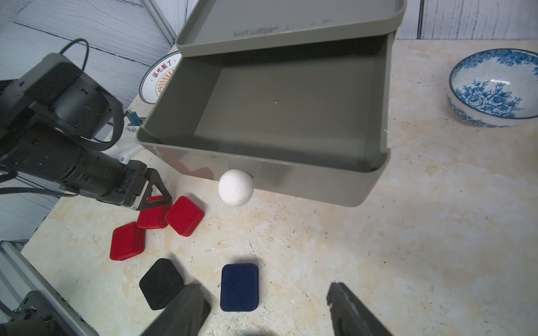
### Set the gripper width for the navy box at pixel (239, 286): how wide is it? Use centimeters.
5.6 centimeters

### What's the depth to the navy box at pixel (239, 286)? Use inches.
10.4 inches

